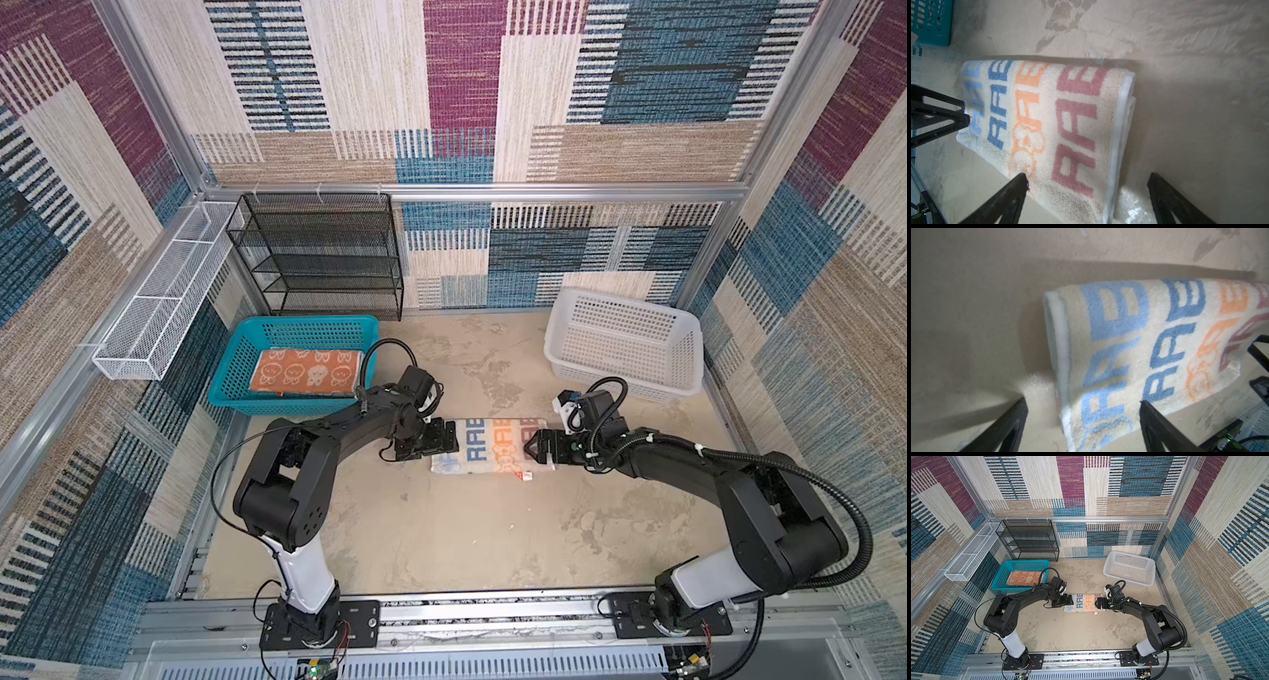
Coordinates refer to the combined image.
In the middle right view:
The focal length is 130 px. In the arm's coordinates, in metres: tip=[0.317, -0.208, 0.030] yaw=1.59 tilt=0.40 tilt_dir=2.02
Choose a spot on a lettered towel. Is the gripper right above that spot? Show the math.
Lettered towel: at (1124, 354)
Going straight down, the gripper lands at: (1081, 405)
Error right in the picture ~ 0.033 m
Error up in the picture ~ 0.038 m
Picture right, in the arm's axes = (cos(yaw), sin(yaw)) = (cos(1.59), sin(1.59)) = (-0.019, 1.000)
Picture up, in the arm's axes = (-sin(yaw), cos(yaw)) = (-1.000, -0.019)
Move = error right * picture right + error up * picture up = 0.033 * (-0.019, 1.000) + 0.038 * (-1.000, -0.019) = (-0.039, 0.032) m
Goal = tip + move = (0.317, -0.208) + (-0.039, 0.032) = (0.278, -0.176) m
Length of the move = sqrt((-0.039)**2 + 0.032**2) = 0.050 m
Lined up (within 0.02 m)? 0.050 >= 0.02, so no
